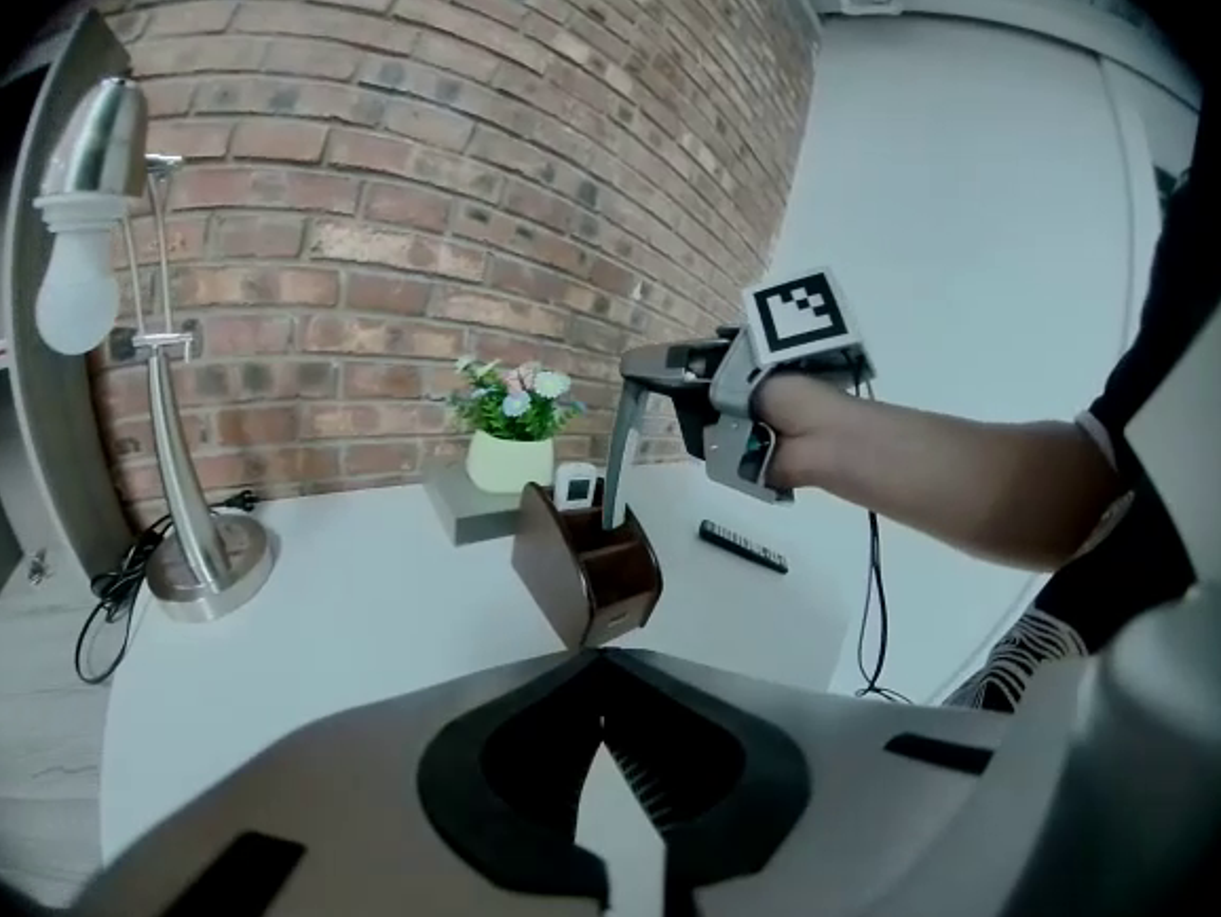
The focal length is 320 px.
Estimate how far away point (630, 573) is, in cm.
34.8
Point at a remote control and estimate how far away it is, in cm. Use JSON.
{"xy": [715, 535], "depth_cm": 57.0}
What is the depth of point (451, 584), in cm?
33.7
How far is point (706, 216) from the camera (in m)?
0.572
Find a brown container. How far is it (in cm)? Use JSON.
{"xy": [607, 605], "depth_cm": 29.1}
